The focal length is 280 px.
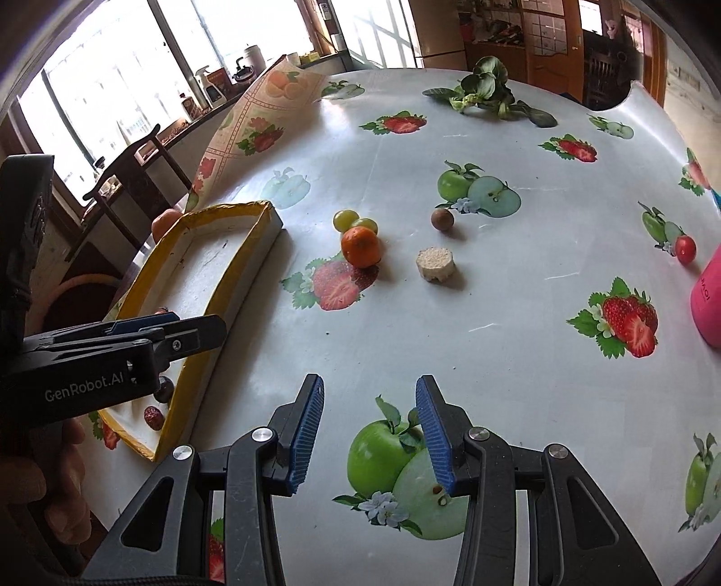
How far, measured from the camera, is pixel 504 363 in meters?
0.165

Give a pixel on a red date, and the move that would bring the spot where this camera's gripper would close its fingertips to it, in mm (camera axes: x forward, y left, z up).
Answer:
(152, 416), offset (60, 204, -64)

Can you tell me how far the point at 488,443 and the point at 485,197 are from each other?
25.3 centimetres

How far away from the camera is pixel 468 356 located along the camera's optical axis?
0.177 m

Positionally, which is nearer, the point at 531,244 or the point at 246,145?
the point at 531,244

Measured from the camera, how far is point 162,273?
0.318 meters

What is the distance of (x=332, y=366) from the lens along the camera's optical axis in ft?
0.660

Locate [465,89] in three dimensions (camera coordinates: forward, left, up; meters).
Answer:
(0.319, -0.157, 0.353)

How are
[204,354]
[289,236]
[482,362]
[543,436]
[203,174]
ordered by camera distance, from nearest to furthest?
1. [543,436]
2. [482,362]
3. [204,354]
4. [289,236]
5. [203,174]

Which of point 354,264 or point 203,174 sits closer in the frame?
point 354,264

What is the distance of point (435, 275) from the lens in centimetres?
21.1

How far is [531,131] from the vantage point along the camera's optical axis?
0.284 m

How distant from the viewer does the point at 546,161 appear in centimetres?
25.5

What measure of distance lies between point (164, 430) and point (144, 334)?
0.137m

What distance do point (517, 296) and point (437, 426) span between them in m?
0.148

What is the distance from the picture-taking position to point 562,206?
22.2 centimetres

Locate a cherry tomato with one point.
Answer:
[686, 249]

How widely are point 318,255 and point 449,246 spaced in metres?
0.126

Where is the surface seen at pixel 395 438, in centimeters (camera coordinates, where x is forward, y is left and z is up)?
(15.7, -1.7, -7.9)
